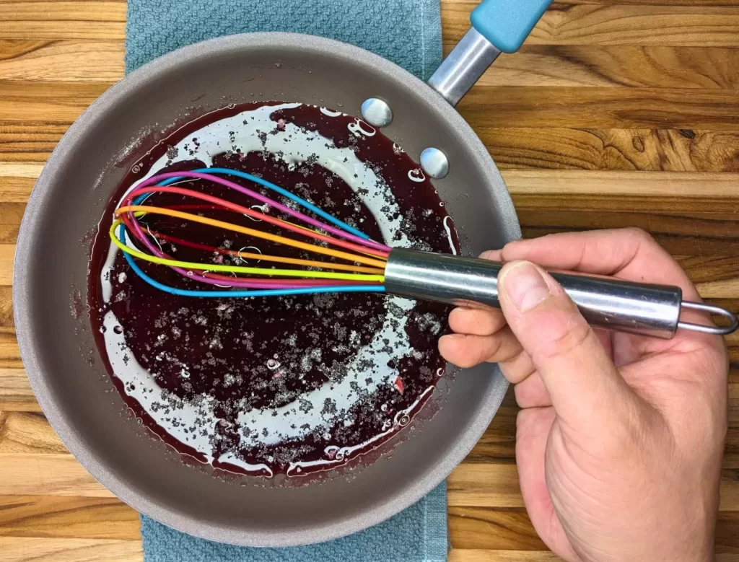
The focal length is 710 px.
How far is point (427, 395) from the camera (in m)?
0.354
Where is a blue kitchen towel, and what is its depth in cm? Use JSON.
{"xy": [356, 547], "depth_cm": 34.1}
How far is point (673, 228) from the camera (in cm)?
35.3
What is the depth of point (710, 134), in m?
0.358
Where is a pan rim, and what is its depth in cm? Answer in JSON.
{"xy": [42, 376], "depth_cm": 30.4}
